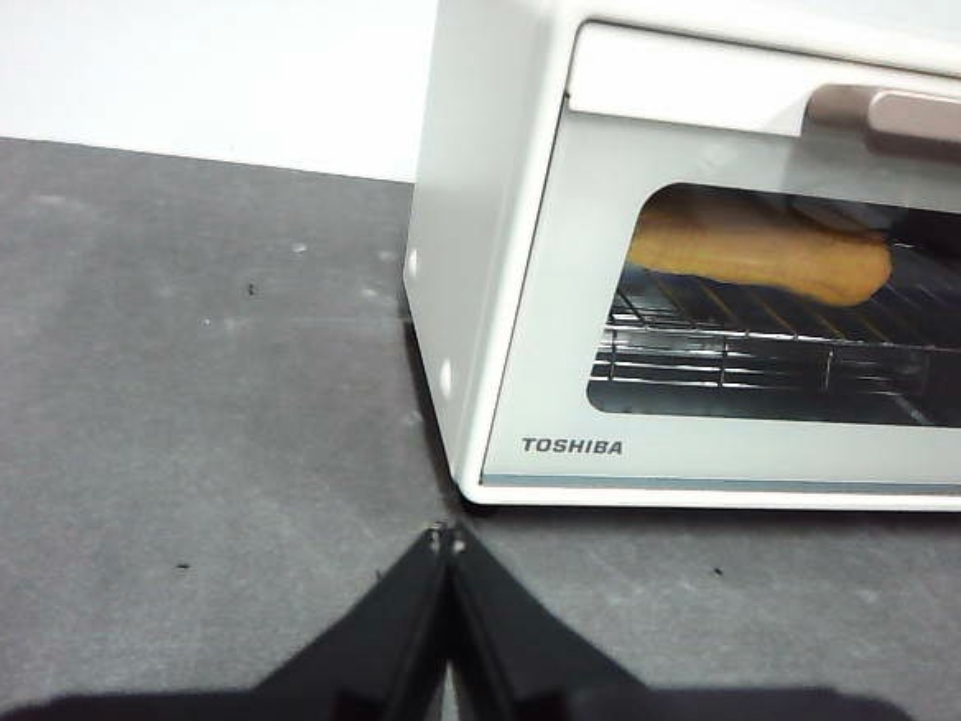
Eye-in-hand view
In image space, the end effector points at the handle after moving up.
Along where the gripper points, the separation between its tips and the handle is 4.4 inches.
